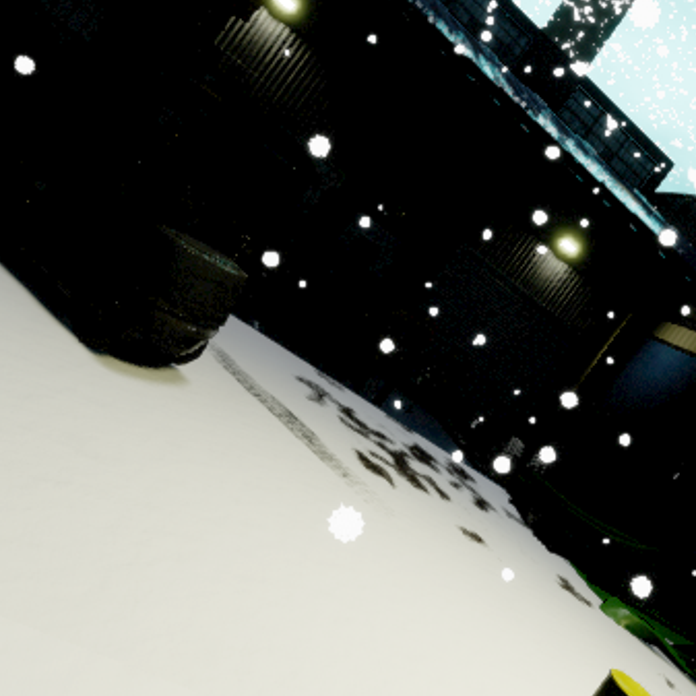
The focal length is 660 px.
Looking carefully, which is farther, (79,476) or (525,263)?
(525,263)

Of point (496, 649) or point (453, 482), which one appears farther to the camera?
point (453, 482)

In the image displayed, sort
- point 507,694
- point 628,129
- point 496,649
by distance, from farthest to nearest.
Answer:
point 628,129 > point 496,649 > point 507,694

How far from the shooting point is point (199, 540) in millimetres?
4202

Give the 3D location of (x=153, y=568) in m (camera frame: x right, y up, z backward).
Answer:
(-0.98, -1.15, -3.69)

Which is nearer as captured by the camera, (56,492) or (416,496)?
(56,492)

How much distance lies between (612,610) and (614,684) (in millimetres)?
7557

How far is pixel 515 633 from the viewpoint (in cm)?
609

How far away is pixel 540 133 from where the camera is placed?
1083 centimetres

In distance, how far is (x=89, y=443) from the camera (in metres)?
4.48

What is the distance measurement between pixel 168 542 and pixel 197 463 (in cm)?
120

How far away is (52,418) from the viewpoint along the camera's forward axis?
14.7 feet

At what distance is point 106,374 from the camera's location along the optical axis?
562 centimetres

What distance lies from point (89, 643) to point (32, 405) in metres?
1.93

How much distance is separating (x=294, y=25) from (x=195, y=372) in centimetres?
1153

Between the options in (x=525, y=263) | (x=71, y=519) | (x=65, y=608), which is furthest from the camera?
(x=525, y=263)

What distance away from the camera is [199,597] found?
3697mm

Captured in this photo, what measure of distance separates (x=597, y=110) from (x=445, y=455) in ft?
46.9

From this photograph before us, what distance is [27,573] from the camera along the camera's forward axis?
312 centimetres

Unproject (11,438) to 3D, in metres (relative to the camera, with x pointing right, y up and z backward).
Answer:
(-1.81, -0.49, -3.98)

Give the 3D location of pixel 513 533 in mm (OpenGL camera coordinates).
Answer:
(2495, -2741, -9640)

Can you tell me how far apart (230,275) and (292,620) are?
315cm

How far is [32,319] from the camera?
571cm
